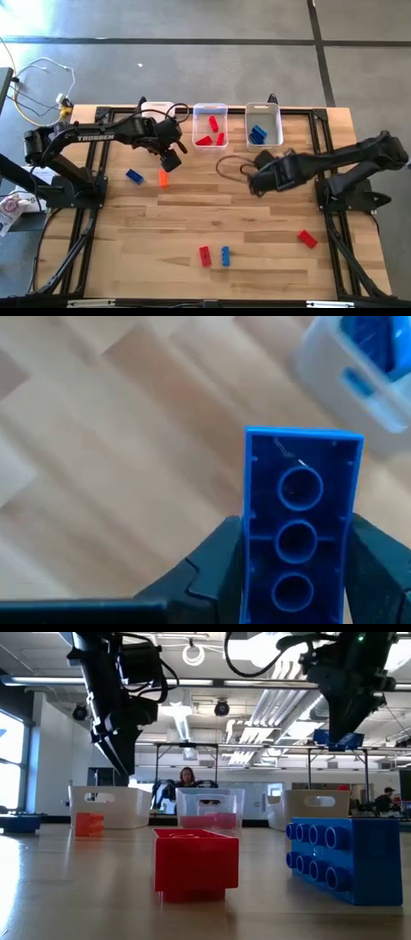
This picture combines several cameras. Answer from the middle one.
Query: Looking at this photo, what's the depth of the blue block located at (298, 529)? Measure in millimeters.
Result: ~96 millimeters
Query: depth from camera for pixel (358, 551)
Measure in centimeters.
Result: ~7.3 centimeters
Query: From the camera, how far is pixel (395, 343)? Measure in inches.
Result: ~10.0 inches
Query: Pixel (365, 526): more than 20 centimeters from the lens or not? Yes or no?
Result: No
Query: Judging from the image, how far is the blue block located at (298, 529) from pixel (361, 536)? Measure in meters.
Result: ~0.020 meters
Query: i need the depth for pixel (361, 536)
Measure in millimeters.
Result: ~81 millimeters
